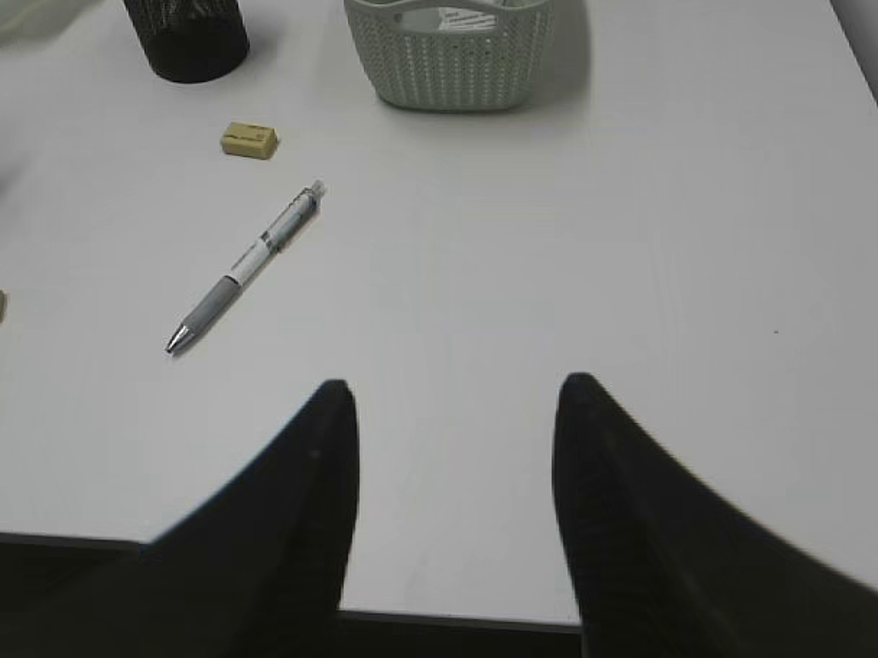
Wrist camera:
Centering the tool tip on the eraser at column 246, row 139 calls for a sideways translation of 13.9 centimeters to the left.
The eraser at column 246, row 139 lies at roughly 49.0 centimeters from the camera.
The z-distance from the camera to the basket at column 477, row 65 is 47.9 centimeters.
For the arm to point straight at the basket, its up/down shift in the gripper's own frame is 1.0 centimeters up.
Horizontally, the basket is offset from the gripper to the right.
